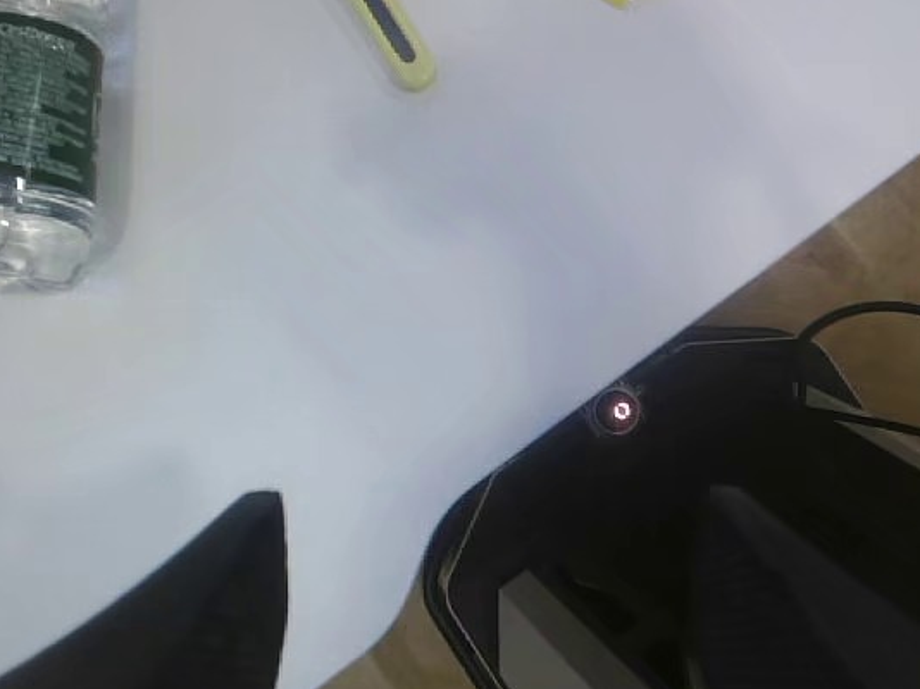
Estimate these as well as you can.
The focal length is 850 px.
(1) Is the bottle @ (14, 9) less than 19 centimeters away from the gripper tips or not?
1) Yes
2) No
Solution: 2)
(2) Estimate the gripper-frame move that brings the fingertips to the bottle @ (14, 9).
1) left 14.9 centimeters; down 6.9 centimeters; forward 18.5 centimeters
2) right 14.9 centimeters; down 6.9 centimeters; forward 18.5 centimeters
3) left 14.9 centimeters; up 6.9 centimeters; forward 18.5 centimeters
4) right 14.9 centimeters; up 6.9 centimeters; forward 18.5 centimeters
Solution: 3)
